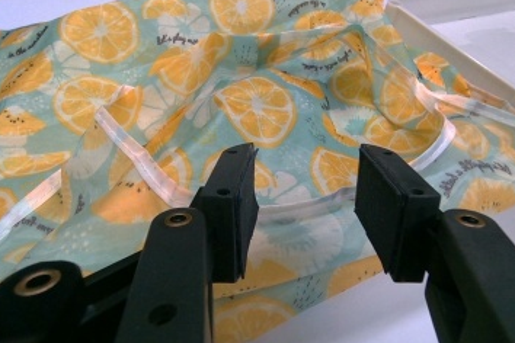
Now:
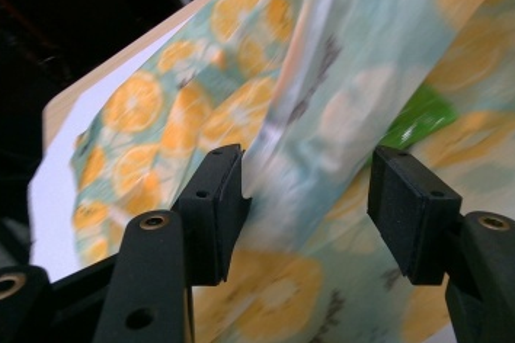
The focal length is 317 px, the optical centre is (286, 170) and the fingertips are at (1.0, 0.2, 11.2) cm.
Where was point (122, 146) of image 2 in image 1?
[77, 69]
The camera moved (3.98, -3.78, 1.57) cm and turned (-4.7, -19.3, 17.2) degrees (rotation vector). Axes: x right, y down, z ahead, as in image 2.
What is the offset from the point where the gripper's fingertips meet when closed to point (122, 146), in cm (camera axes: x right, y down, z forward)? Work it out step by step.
Same point in image 1: (77, 69)
Lens distortion: small
With the camera's turn undone = (77, 69) rotated by (4.7, 19.3, -17.2) degrees = (182, 101)
Parallax in x = 182 − 122 = 60 px
Pixels from centre = 182 − 286 = -104 px
Depth = (focal length × move right − pixels from centre × move ahead) ÷ parallax = (317 × 3.98 − (-104) × 1.57) ÷ 60 = (1261.66 − (-163.28)) ÷ 60 = 1424.94 ÷ 60 = 23.7 cm
Right of the camera = (x − centre x) × depth ÷ focal length = (122 − 286) × 23.7 ÷ 317 = -12.3 cm
Down from the camera = (y − centre y) × depth ÷ focal length = (146 − 170) × 23.7 ÷ 317 = -1.8 cm
From the fingertips = (right, down, depth) − fingertips = (-12.3, -1.8, 23.7) − (1.0, 0.2, 11.2) = (-13.3, -2.0, 12.5) cm
Between the fingers? no
